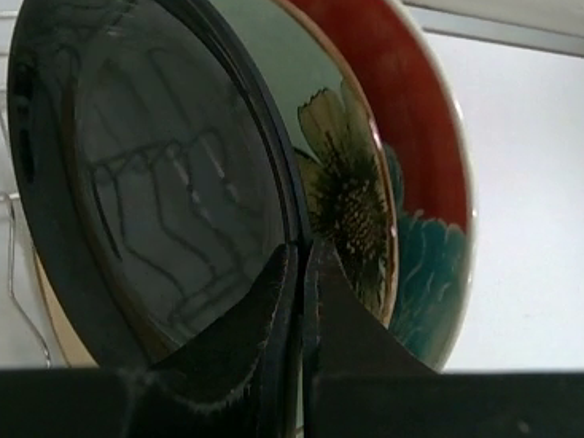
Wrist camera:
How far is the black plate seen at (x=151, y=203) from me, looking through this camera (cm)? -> The depth is 20 cm.
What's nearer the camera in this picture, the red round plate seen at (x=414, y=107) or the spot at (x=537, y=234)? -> The red round plate seen at (x=414, y=107) is nearer the lens.
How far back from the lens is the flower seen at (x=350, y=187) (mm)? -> Looks like 234 mm.
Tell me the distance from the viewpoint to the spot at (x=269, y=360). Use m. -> It's 0.08 m away.
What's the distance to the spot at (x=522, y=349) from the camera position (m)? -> Looks like 0.47 m.
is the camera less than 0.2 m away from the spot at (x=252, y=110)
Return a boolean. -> true
